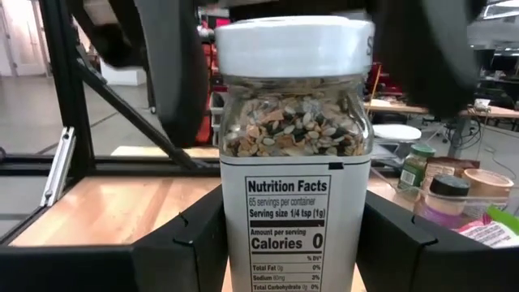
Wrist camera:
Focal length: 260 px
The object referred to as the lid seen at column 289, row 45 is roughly 3.9 cm long.
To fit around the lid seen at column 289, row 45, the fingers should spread 1.3 cm.
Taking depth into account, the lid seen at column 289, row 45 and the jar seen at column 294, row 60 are 0.3 cm apart.
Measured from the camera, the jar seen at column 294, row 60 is 5.9 cm away.
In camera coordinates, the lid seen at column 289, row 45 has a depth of 5.8 cm.
